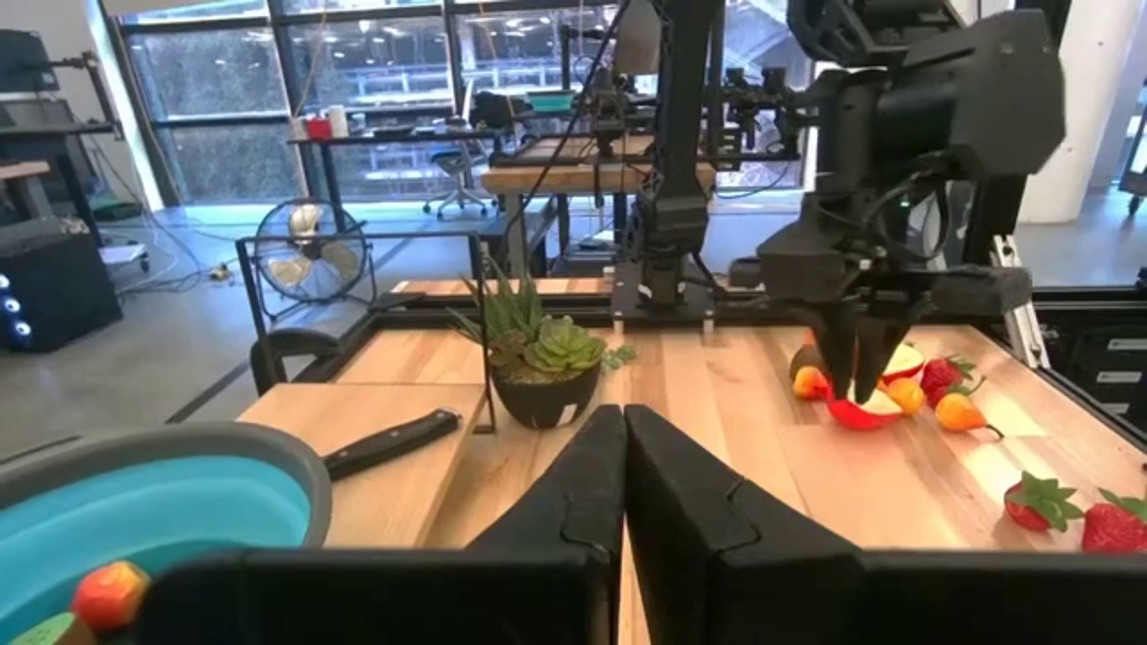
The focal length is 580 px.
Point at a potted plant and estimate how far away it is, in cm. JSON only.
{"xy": [547, 357], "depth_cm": 50.3}
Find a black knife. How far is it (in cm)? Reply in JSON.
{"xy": [400, 439], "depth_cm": 41.6}
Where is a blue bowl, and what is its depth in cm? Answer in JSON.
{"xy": [149, 498], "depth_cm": 29.9}
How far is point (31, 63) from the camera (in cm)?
313.0
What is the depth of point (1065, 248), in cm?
324.0
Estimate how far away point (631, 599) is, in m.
0.35
